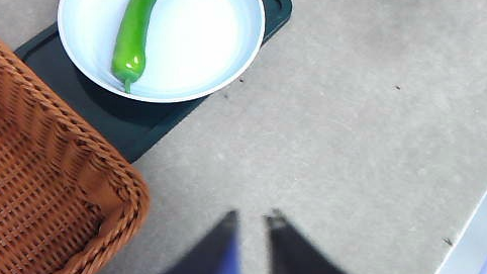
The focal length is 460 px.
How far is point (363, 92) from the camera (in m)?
0.481
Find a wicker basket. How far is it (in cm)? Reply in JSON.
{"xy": [34, 201], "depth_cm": 38.7}
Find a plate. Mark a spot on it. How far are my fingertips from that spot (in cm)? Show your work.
Where the fingertips would meet: pixel (253, 224), depth ≈ 13.3 cm
Plate: pixel (207, 20), depth ≈ 49.3 cm
Forward = object depth − fingertip depth = 49.3 − 13.3 = 36.0 cm
Right of the fingertips ≈ -5.0 cm
Down from the fingertips ≈ -14.7 cm
Total distance = √(forward² + right² + down²) = √(36.0² + (-5.0)² + (-14.7)²) = 39.2 cm
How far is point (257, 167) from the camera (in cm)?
43.3
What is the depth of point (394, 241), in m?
0.417
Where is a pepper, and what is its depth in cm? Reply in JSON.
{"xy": [128, 60], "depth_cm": 42.2}
